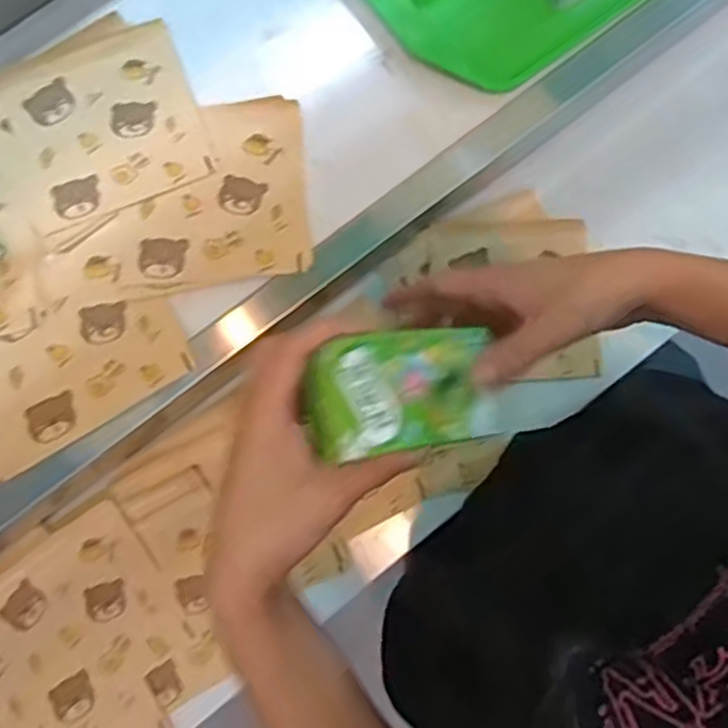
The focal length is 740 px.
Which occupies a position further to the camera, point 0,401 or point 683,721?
point 0,401

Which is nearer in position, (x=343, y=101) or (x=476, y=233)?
(x=343, y=101)

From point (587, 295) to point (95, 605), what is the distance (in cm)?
47.6

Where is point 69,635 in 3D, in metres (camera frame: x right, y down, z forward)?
(-0.240, 0.218, 0.643)

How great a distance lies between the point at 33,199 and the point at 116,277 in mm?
94

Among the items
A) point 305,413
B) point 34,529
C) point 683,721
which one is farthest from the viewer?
point 34,529

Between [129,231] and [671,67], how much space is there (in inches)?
20.06

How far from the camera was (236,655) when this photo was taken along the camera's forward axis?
1.299 ft

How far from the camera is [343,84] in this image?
562 mm

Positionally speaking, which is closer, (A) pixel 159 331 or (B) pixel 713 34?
(A) pixel 159 331

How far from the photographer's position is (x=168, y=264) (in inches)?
21.73

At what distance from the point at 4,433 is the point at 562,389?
1.442 ft

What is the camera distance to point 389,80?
1.833ft

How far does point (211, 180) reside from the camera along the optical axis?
0.56 meters

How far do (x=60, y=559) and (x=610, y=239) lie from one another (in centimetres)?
55.1

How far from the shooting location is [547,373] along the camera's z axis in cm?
65.1

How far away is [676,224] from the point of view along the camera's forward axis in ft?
2.17

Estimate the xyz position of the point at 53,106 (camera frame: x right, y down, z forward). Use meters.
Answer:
(-0.245, -0.205, 0.567)

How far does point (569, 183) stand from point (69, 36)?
1.470ft

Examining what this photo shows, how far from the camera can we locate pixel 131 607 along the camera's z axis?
2.122 ft

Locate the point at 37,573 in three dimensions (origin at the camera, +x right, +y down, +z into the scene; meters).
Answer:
(-0.271, 0.170, 0.646)

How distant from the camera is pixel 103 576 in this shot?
646 millimetres

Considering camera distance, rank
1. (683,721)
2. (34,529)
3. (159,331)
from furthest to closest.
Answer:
(34,529), (159,331), (683,721)
